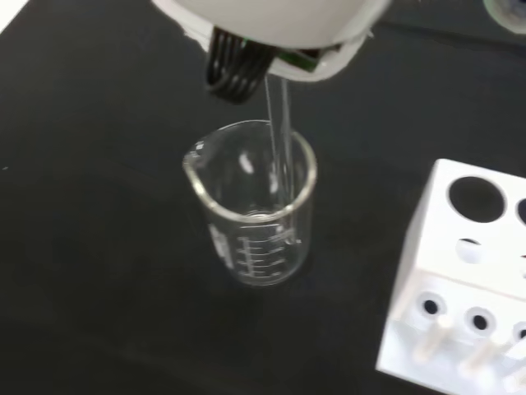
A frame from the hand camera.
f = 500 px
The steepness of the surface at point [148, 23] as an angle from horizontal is 0 degrees.
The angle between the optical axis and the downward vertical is 32 degrees.
